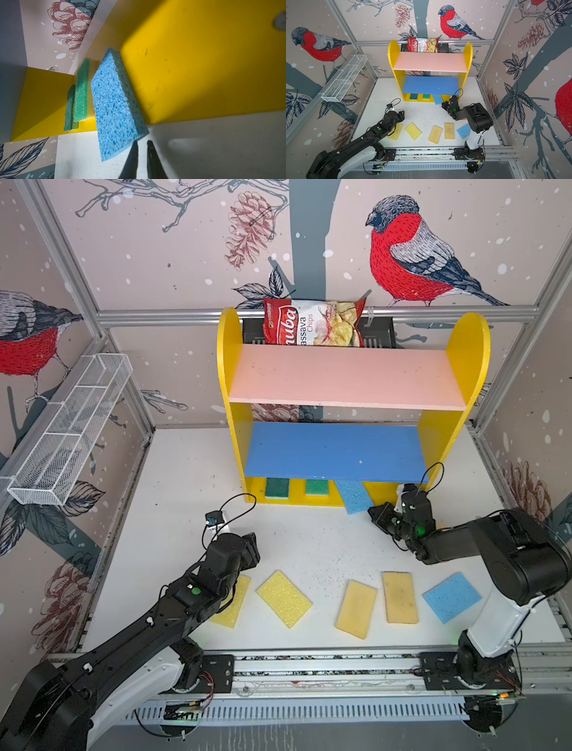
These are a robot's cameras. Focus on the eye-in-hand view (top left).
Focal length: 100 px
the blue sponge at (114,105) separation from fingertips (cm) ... 5
